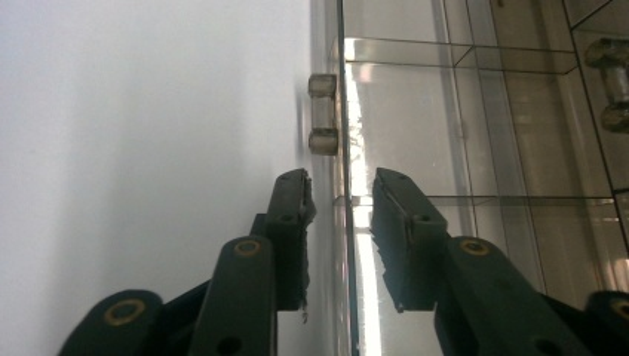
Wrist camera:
Give the depth of the surface at 149,106 relative to the camera. Approximately 14.3 cm
Find the depth of the surface at 469,110. Approximately 16.5 cm
Tell me how far into the scene the surface at 307,313 sits, measured from the camera. Approximately 12.4 cm
If you measured from the camera, would the surface at 390,54 or the surface at 91,85 be closer? The surface at 91,85
Need depth of the surface at 472,184 from the camera. Approximately 15.6 cm
Compute the norm of the vector from the surface at 209,144 to the surface at 307,313. Approximately 8.2 cm
